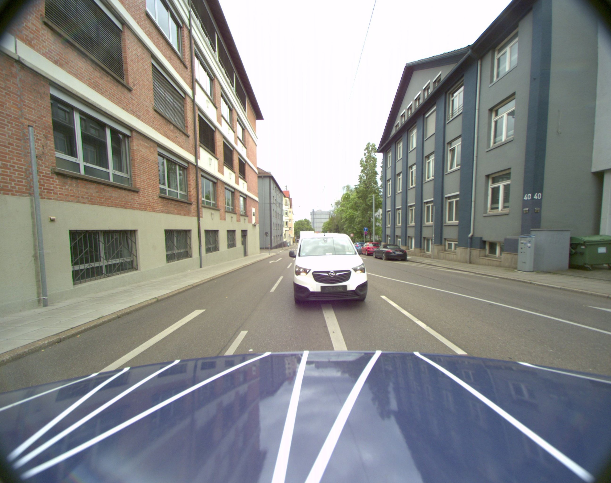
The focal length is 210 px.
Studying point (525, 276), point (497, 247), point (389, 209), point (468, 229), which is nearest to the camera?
point (525, 276)

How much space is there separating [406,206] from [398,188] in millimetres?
3573

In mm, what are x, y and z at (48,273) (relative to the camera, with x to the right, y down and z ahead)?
(-6476, 739, 5387)

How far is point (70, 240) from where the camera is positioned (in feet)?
20.1

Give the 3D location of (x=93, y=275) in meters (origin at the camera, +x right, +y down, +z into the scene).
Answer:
(-6.64, 0.99, 6.68)

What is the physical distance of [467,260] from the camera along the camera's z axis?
13773mm

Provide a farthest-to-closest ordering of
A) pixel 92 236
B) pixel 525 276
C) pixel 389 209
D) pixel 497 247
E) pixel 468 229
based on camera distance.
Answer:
pixel 389 209 > pixel 468 229 > pixel 497 247 > pixel 525 276 > pixel 92 236

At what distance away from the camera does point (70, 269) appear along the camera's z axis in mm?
5954

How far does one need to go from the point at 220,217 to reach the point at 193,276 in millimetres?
6689

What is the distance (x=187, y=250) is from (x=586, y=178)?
779 inches

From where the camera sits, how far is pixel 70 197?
5.91 m

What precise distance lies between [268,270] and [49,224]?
9013 millimetres

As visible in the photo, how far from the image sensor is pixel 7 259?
15.2 ft

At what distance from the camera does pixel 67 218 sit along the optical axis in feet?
19.1

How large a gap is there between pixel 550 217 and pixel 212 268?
59.4 ft

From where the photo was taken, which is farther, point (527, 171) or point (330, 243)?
point (527, 171)

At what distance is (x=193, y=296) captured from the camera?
733cm

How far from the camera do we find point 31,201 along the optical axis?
16.1 ft

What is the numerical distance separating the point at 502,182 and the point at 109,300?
20.0 metres

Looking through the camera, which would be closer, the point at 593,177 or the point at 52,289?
the point at 52,289

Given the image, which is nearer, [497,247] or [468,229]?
[497,247]

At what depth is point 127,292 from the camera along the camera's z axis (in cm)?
726

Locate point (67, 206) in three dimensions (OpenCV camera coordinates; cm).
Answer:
(-650, -100, 583)
